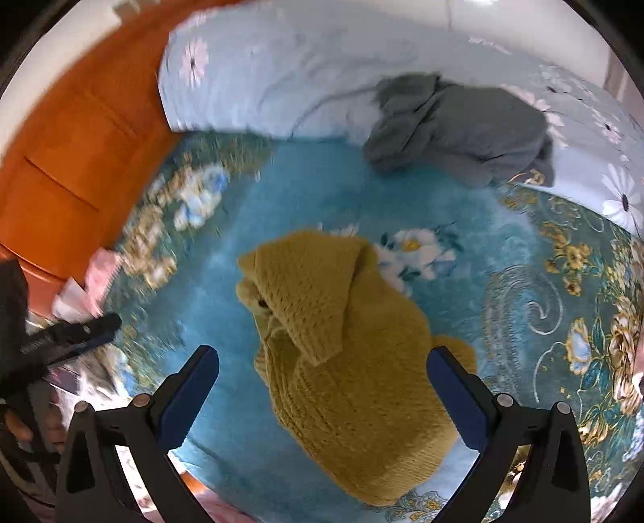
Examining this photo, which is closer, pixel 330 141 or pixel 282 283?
pixel 282 283

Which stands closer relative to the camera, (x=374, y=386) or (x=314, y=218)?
(x=374, y=386)

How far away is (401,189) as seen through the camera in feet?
1.24

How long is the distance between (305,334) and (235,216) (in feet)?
1.13

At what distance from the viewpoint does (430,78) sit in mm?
327

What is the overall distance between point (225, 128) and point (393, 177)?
52.2 centimetres

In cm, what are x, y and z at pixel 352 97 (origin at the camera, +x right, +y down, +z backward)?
(6.7, -36.9, -42.0)

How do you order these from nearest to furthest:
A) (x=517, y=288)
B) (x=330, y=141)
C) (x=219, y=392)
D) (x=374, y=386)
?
(x=374, y=386), (x=517, y=288), (x=219, y=392), (x=330, y=141)

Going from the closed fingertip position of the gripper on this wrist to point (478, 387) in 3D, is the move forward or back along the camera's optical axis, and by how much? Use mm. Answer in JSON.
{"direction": "back", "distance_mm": 58}

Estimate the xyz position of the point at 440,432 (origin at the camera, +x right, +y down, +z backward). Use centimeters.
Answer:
(11.5, 15.2, -18.2)

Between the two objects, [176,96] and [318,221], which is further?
[176,96]

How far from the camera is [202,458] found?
31.1 centimetres

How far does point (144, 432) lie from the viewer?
0.05m

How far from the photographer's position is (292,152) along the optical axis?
1.605 feet

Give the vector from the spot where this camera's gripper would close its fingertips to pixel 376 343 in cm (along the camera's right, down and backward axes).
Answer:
(5.2, 3.0, -9.8)

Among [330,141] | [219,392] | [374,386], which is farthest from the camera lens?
[330,141]

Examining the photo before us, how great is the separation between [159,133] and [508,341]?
3.575 ft

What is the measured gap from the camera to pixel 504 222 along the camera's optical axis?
0.993 ft

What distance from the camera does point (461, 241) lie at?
0.32 m

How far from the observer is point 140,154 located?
607mm

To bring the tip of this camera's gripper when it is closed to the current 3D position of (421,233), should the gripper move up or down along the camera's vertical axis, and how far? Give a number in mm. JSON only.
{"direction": "up", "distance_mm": 97}

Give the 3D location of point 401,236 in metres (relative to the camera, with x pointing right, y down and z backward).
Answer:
(0.119, -0.055, -0.352)

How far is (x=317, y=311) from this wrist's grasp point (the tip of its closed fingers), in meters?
0.10

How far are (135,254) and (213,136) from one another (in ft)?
1.38

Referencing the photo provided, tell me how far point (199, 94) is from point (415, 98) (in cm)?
59.4

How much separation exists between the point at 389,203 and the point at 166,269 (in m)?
0.48

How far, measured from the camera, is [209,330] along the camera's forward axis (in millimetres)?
404
